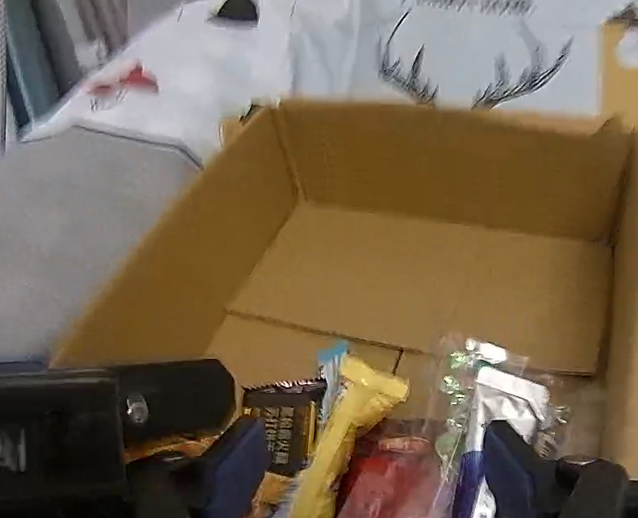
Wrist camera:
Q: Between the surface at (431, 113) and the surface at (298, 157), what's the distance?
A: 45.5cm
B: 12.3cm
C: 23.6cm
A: B
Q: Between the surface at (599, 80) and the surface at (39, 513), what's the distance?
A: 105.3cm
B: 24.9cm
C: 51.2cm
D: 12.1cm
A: C
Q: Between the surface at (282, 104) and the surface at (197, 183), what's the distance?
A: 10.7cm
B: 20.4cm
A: A
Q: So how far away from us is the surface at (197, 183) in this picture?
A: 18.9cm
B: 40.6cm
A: B
